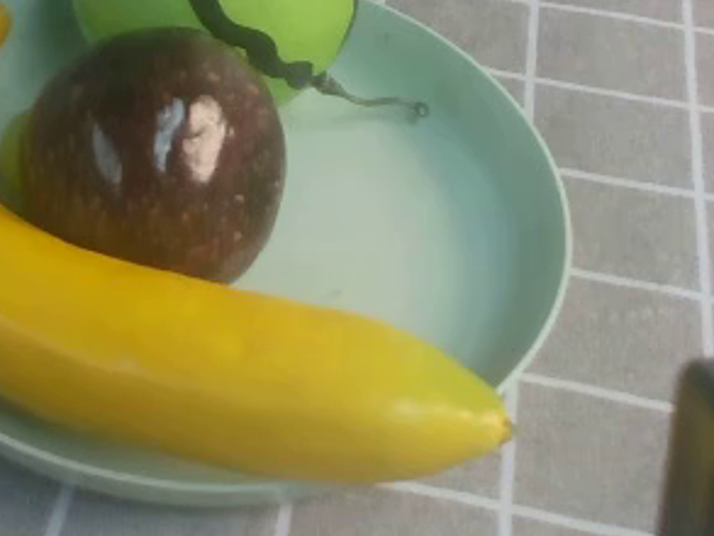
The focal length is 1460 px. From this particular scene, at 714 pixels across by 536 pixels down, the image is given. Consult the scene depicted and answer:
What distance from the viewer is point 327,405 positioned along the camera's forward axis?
11.64 inches

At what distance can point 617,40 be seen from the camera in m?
0.467

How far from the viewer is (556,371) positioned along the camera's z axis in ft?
1.193

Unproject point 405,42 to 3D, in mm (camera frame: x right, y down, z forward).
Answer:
(14, -65, 425)

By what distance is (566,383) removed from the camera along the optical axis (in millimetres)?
361

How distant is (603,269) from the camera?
1.282 feet

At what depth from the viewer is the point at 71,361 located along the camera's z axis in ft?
0.990

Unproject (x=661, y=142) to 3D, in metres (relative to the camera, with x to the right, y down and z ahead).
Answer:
(0.087, -0.037, 0.433)

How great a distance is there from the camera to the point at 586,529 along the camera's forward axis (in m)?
0.333

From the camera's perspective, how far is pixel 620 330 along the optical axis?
14.83 inches

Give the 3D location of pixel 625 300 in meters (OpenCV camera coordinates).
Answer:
(0.068, 0.008, 0.384)

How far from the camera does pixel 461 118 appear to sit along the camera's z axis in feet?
1.364
